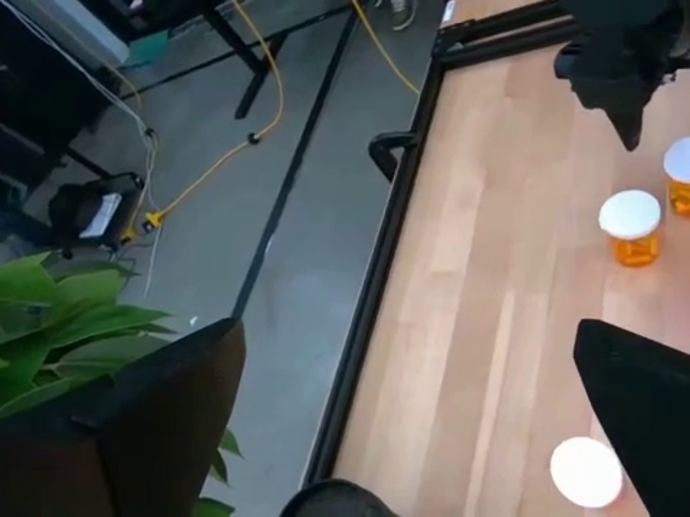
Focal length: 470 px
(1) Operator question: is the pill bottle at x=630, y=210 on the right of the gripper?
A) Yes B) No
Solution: A
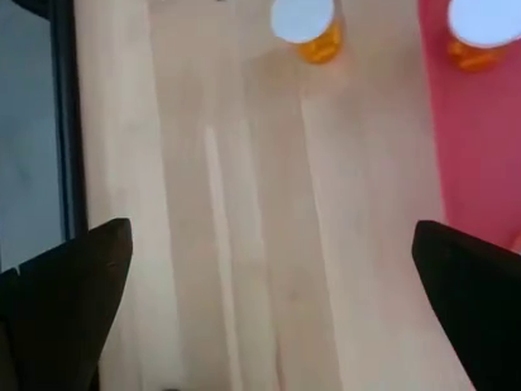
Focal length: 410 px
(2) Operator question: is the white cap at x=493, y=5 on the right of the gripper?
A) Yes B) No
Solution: A
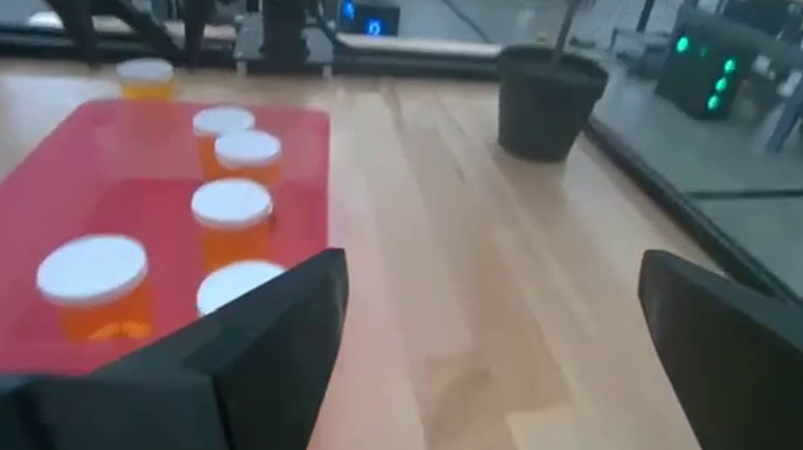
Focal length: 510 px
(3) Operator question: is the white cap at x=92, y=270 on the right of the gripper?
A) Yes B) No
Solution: B
